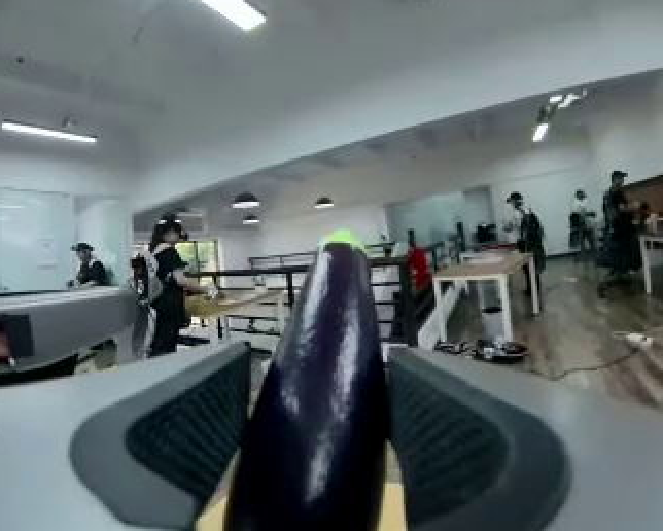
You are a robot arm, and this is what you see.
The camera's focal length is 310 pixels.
Say the depth of the spot at pixel (243,71).
(A) 673 cm
(B) 479 cm
(C) 340 cm
(D) 948 cm
(C)
What distance separates the spot at pixel (153,178) from the camera?
(A) 452 cm
(B) 233 cm
(C) 875 cm
(D) 1695 cm
(A)
I'm trying to figure out if the spot at pixel (556,52) or the spot at pixel (297,58) is closer to the camera. Which?
(A) the spot at pixel (556,52)
(B) the spot at pixel (297,58)
(A)
Distance between the spot at pixel (225,122) and the spot at pixel (153,178) please
(A) 182 cm
(B) 307 cm
(C) 108 cm
(D) 519 cm
(A)
Find how much deeper the spot at pixel (225,122) is than the spot at pixel (573,19) in this image.
(A) 104 cm
(B) 196 cm
(C) 56 cm
(B)
Tell me the distance from the viewpoint to the spot at pixel (515,352).
(A) 668 cm
(B) 406 cm
(C) 247 cm
(C)
